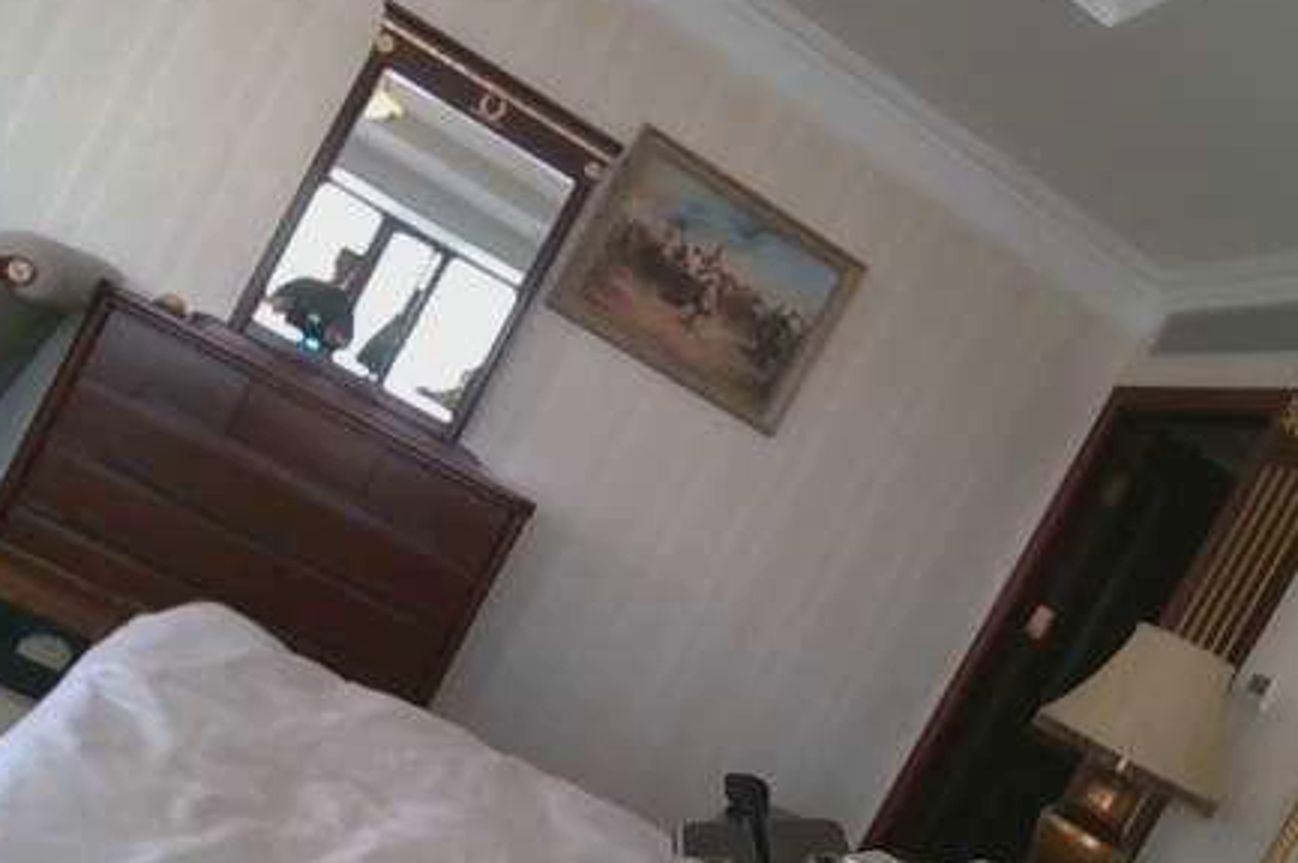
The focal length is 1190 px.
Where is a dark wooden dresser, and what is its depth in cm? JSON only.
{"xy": [190, 465], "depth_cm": 286.2}
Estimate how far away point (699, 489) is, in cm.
367.7
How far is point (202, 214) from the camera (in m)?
3.22
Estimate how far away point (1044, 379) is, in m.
3.87
